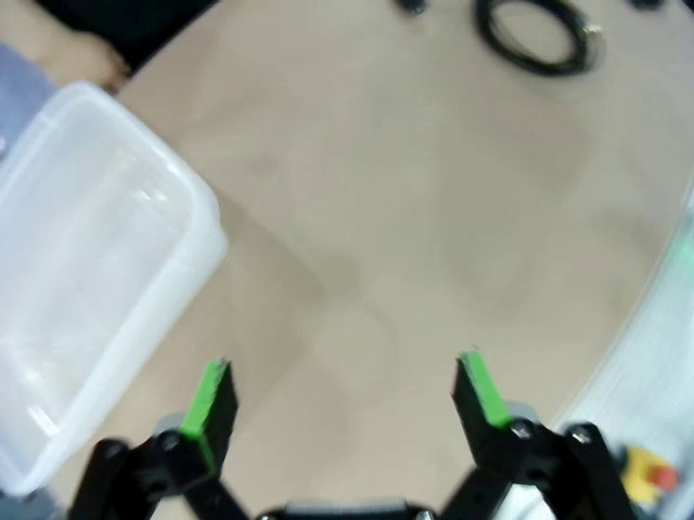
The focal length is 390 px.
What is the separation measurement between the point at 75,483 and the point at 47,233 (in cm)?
28.3

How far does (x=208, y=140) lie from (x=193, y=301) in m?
0.16

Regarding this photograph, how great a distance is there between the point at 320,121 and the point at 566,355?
0.34 meters

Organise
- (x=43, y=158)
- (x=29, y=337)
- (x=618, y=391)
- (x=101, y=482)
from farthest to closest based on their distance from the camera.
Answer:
(x=618, y=391), (x=29, y=337), (x=43, y=158), (x=101, y=482)

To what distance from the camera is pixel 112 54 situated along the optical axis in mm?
379

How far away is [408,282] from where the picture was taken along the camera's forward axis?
0.35 m

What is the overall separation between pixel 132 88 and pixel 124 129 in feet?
0.55

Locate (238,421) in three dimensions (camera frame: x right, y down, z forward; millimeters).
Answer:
(-99, 143, 334)

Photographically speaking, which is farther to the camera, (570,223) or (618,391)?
(618,391)

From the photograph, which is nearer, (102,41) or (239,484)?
(239,484)

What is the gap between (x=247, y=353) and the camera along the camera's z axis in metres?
0.34

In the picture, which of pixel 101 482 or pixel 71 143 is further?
pixel 71 143

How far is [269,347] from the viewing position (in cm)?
34.2

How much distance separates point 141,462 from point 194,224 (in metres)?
0.17

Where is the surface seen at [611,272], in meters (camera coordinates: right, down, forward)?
(0.279, 0.006, 0.348)

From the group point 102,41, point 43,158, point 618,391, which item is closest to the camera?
point 43,158

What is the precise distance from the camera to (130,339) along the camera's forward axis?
23.9 centimetres

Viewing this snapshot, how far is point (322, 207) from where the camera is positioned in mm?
355

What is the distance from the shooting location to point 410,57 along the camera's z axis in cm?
37.3

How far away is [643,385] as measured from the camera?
47.5cm

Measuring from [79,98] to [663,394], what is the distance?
85.9 centimetres

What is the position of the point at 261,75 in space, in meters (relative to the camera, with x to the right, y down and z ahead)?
(-0.088, -0.200, 0.372)

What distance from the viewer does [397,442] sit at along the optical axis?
1.090 ft
